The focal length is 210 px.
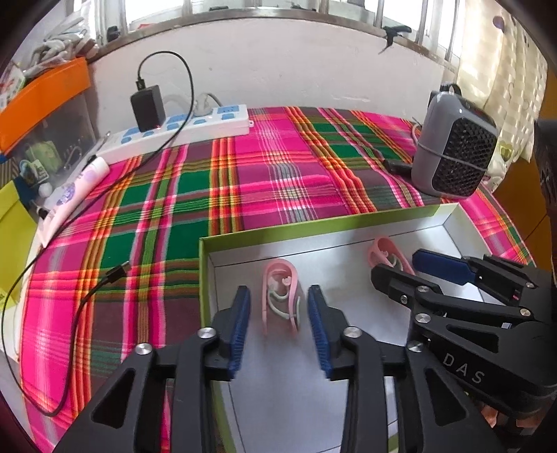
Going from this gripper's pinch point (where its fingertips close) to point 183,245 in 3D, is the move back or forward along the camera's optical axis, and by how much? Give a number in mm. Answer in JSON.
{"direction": "forward", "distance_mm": 32}

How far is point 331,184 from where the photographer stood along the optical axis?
0.212m

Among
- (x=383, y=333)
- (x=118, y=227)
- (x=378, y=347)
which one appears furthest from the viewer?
(x=118, y=227)

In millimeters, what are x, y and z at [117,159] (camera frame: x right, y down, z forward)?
(-245, -118, 243)

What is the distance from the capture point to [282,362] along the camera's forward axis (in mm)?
114

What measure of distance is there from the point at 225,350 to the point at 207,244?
7.4 centimetres

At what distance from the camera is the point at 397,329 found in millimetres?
126

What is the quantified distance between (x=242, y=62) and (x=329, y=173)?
1.057 feet

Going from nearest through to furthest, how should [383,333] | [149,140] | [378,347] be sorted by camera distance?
[378,347]
[383,333]
[149,140]

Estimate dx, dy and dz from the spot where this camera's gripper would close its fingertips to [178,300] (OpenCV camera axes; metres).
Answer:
(-0.070, 0.010, 0.004)

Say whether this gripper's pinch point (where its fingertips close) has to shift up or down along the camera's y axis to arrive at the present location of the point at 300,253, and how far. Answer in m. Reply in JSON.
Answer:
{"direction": "up", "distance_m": 0.022}

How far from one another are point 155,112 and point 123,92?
0.208 meters

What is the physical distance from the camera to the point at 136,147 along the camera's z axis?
0.798ft

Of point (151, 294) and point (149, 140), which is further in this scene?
point (149, 140)

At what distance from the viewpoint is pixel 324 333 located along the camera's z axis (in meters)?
0.077

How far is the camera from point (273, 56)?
1.054 feet

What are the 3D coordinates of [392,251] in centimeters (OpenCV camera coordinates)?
(8.6, 1.1, 14.6)

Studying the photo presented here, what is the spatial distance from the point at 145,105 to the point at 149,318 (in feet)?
0.913

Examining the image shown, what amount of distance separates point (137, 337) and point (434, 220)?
0.277 m

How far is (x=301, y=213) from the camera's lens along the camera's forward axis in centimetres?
18.8

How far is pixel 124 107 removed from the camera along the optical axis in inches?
12.43

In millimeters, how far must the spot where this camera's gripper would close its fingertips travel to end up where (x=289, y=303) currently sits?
13

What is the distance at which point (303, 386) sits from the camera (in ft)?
0.344

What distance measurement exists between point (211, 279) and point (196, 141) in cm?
22.3

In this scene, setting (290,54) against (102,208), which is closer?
(102,208)

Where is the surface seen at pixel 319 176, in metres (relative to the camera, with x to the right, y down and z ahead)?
(0.043, -0.064, 0.219)
